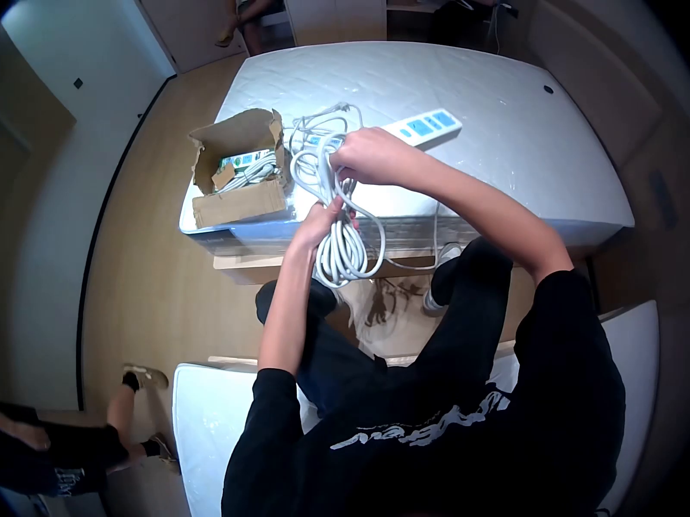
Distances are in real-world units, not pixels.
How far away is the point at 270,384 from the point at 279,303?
0.415 feet

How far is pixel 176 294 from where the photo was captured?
1093mm

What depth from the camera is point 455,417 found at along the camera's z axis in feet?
0.802

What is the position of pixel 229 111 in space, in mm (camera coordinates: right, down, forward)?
(-482, -628, 922)

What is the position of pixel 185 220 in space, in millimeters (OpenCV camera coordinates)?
(-542, -130, 780)

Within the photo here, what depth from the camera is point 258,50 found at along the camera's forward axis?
1507mm

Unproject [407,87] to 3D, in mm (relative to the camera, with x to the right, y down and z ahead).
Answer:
(262, -683, 882)

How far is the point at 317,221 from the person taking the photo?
0.383 metres

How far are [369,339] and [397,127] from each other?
2.820 ft

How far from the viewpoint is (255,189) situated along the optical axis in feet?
2.075

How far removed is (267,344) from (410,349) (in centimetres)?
73.3

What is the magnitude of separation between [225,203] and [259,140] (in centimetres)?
36.5

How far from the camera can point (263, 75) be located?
0.953 metres

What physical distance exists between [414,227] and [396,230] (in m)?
0.082

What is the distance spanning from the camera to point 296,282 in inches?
15.52

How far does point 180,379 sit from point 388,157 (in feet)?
2.542

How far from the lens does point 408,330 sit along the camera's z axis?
3.336 feet

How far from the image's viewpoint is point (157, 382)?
91.5cm
